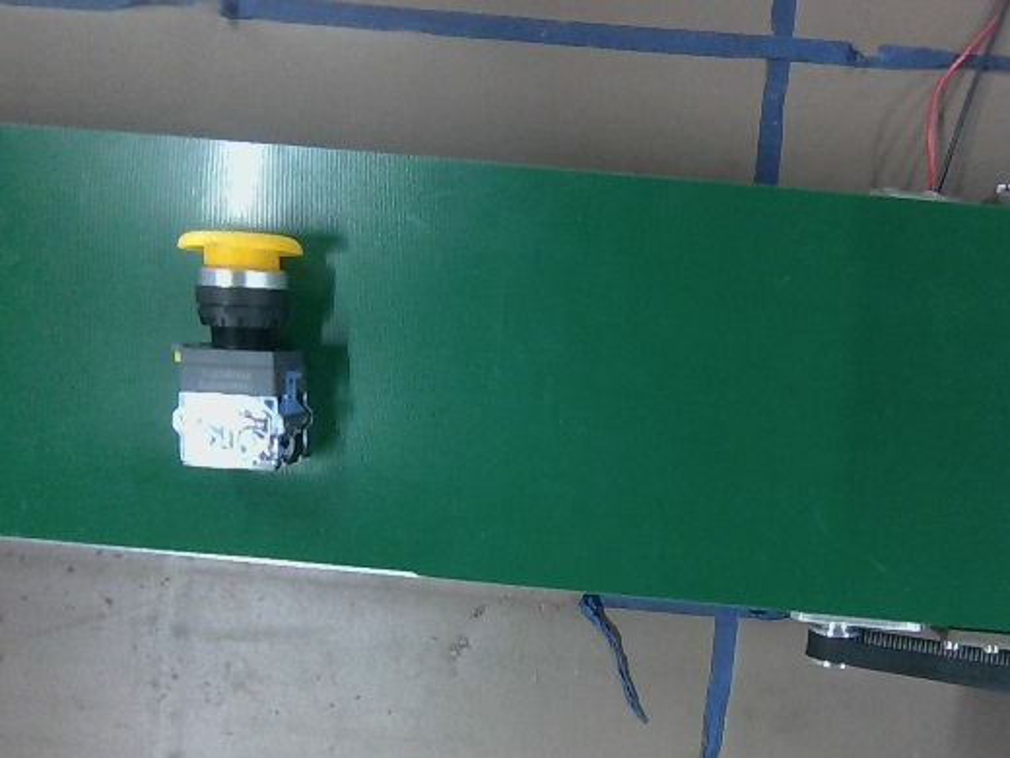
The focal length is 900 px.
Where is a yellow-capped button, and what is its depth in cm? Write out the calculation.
Location: (226, 247)
Edge pixels: (179, 247), (301, 254)
Size in pixels = √((301 − 179)² + (254 − 247)²) = 122 px
Physical size ≈ 4.5 cm
Distance = focal length × physical size / size in pixels = 900 × 4.5 / 122 = 33.2 cm
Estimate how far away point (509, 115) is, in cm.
38.6
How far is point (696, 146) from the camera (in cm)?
38.6
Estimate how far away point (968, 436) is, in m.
0.326
